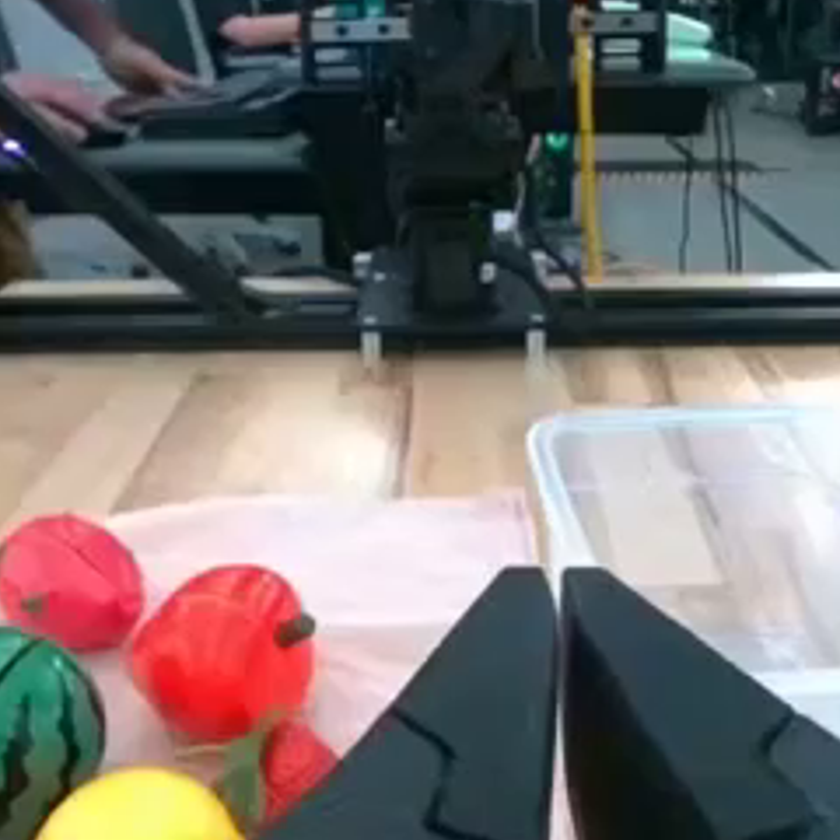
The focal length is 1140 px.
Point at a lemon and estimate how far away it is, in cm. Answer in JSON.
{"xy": [145, 810], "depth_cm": 28.5}
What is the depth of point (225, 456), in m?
0.600
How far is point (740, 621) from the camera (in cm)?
44.9
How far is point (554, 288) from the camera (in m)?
0.830
